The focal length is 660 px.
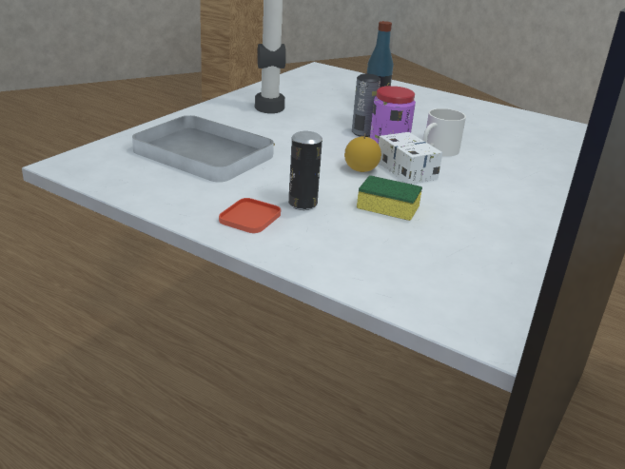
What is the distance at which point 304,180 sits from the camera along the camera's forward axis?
1153mm

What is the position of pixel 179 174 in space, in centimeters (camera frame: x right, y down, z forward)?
(-26.1, -11.7, 128.6)

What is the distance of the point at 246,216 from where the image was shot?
3.767 ft

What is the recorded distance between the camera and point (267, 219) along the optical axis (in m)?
1.144

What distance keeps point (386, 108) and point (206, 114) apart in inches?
17.71

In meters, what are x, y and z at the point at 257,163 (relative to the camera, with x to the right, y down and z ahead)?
(-0.112, -0.145, 1.342)

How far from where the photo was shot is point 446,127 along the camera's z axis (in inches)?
55.78

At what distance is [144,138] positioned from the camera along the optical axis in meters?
1.393

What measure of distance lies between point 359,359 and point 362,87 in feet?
2.833

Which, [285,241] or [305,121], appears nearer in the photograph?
[285,241]

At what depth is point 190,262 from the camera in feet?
7.794

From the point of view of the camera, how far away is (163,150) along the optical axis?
1.311 metres

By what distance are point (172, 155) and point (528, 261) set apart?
0.693 m

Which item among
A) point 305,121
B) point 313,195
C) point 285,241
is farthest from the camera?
point 305,121

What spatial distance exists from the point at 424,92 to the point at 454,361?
1125 millimetres

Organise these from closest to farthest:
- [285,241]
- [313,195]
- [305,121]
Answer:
[285,241] → [313,195] → [305,121]

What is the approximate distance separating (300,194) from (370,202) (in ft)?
0.421

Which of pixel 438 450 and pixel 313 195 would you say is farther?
pixel 438 450

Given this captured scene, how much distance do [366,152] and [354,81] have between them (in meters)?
0.658

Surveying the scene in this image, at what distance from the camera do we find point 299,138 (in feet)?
3.698

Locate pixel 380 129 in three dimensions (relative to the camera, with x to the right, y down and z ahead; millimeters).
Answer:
(147, -227, 1442)

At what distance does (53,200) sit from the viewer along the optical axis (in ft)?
8.920
